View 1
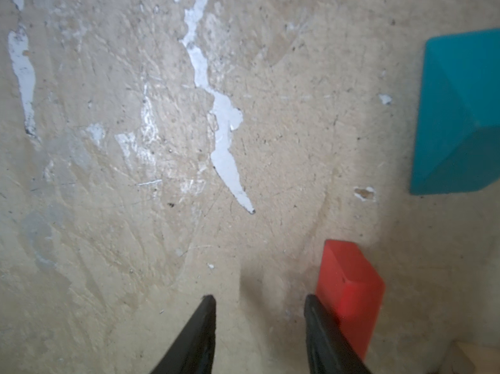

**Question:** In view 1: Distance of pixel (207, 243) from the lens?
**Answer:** The depth is 0.113 meters.

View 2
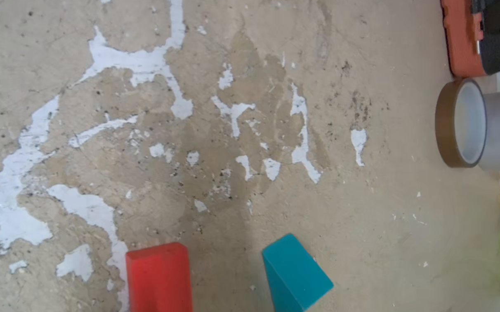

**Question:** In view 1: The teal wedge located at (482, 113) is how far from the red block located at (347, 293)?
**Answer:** That's roughly 0.069 meters.

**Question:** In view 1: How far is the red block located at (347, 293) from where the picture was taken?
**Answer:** 0.075 meters from the camera.

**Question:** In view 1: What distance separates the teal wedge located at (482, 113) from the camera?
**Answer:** 0.062 meters, roughly.

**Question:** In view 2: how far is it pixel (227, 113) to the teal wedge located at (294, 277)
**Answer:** Around 0.106 meters, point to point.

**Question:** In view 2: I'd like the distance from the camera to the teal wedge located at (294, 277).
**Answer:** The camera is 0.180 meters from the teal wedge located at (294, 277).

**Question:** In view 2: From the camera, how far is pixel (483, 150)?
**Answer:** Pixel (483, 150) sits about 0.376 meters away.

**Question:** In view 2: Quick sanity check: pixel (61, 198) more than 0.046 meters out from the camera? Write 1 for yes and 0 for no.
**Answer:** 1

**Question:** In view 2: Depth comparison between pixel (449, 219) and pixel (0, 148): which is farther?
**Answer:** Pixel (449, 219) is more distant.

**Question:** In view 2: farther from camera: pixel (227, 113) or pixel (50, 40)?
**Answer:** It would be pixel (227, 113).

